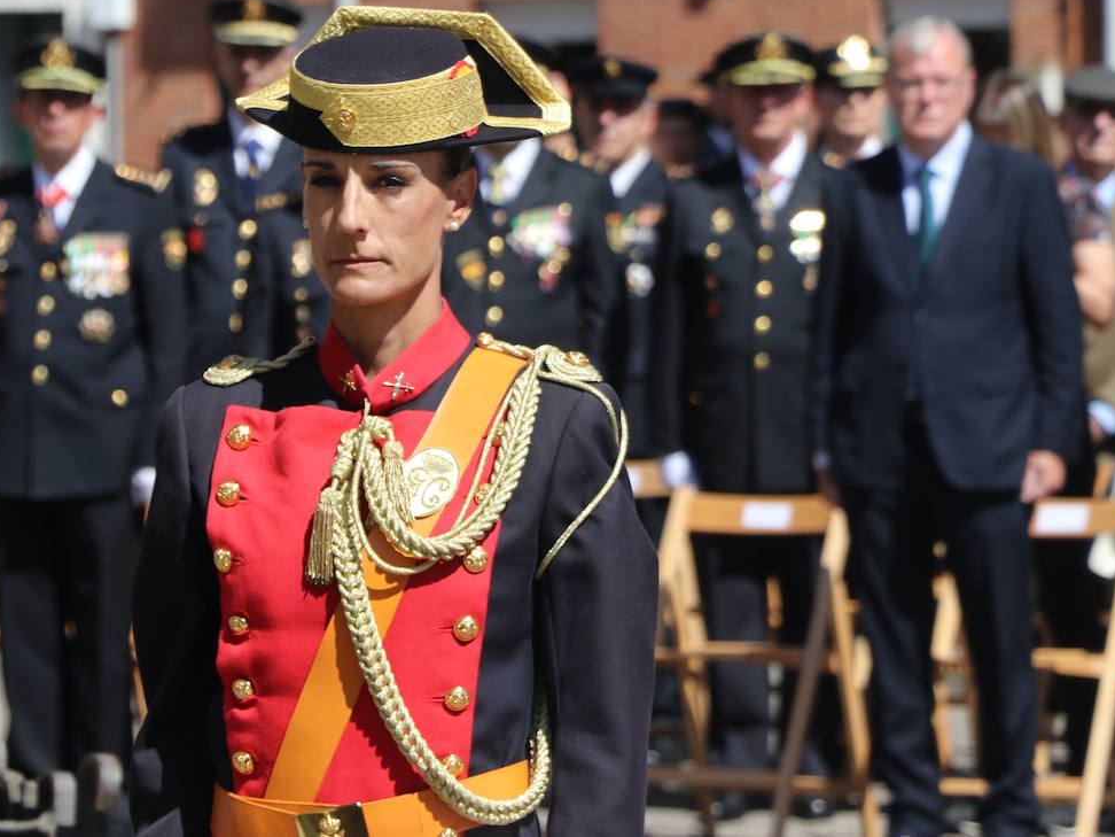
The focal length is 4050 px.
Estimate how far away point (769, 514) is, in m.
11.753
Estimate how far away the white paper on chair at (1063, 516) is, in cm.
1111.4
